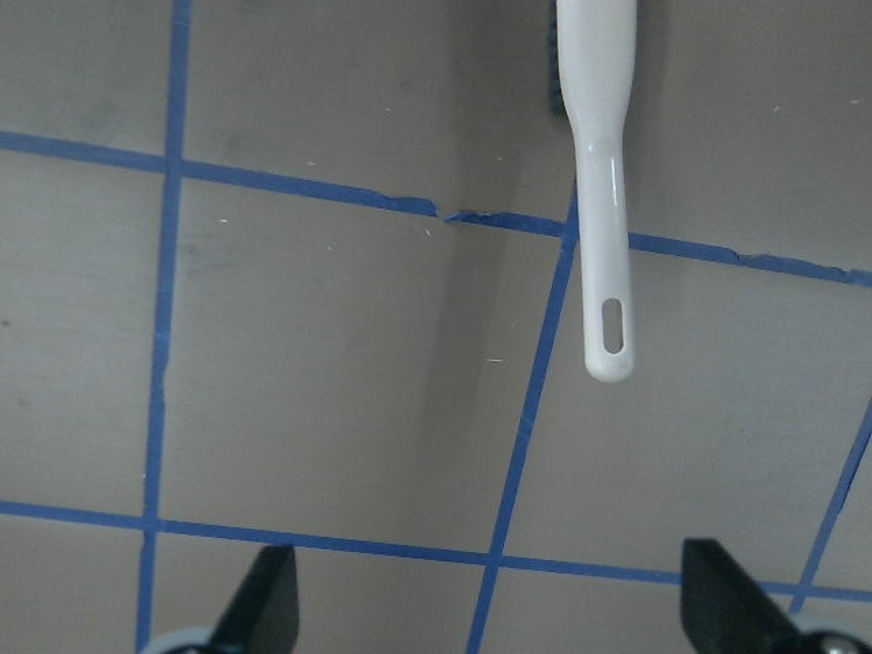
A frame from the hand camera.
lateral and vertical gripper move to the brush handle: Right 6.5 centimetres / up 19.2 centimetres
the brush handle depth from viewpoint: 31.2 centimetres
